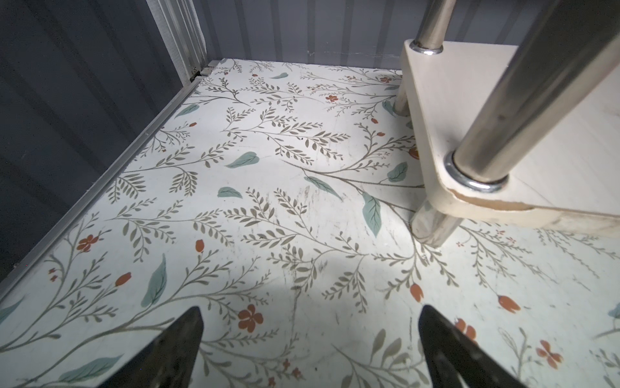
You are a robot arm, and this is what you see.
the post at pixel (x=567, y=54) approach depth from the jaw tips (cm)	1.6
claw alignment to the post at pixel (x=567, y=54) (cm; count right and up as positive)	8.1, 9.4
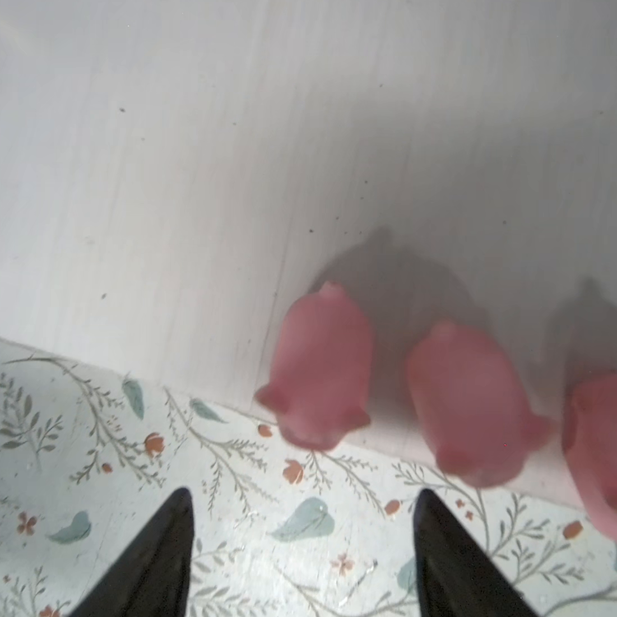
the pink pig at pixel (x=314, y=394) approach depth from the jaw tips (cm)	2.4
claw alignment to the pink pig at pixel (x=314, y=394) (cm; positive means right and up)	0.4, 1.4
